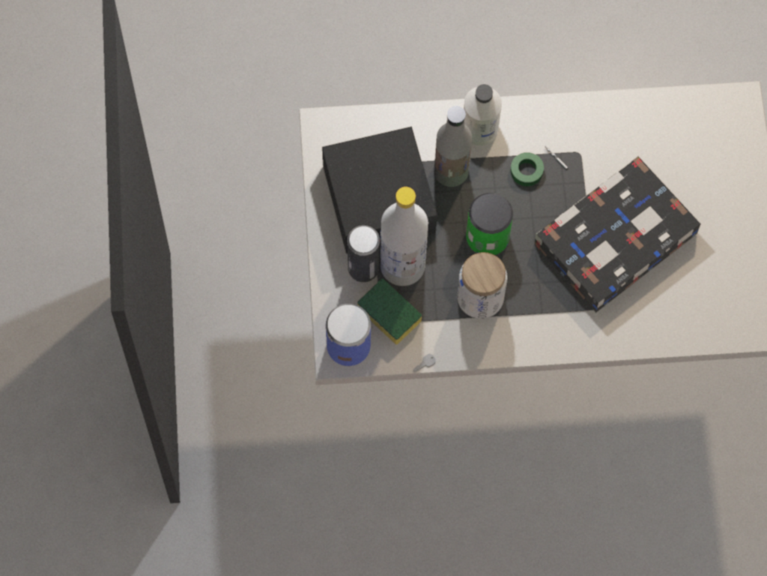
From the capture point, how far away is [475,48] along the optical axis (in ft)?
15.537

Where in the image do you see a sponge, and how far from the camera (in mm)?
(389,311), 3777 mm

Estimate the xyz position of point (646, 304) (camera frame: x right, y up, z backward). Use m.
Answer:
(0.444, -0.029, -3.821)

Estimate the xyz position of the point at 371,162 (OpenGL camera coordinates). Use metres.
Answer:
(-0.021, 0.212, -3.818)

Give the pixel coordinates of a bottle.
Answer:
[482,114]

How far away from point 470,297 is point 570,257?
197mm

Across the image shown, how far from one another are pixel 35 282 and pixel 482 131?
1.132 meters

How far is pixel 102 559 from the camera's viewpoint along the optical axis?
4346 mm

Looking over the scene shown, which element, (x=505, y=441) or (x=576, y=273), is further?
(x=505, y=441)

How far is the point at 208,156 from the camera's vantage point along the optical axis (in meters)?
4.644

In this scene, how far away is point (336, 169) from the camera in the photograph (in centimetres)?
381.3

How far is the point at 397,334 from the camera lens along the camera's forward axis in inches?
148.15

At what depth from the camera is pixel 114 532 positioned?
14.320 feet

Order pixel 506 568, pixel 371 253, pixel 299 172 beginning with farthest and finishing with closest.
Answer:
pixel 299 172 > pixel 506 568 > pixel 371 253

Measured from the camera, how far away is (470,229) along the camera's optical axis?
3.780 m

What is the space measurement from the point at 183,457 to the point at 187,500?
0.088 m

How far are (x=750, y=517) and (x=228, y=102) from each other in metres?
1.360

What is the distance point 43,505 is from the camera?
4.383 m
